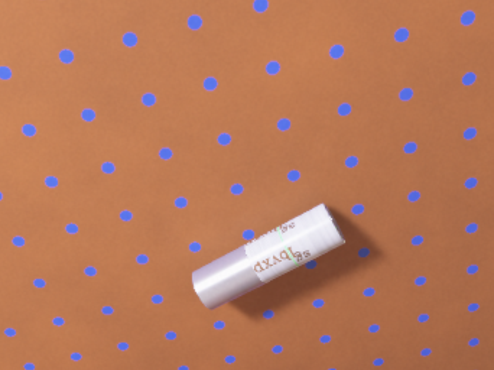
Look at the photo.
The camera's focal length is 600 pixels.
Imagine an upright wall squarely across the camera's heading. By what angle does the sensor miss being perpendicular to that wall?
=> 32 degrees
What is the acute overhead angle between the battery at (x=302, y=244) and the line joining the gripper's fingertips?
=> 32 degrees
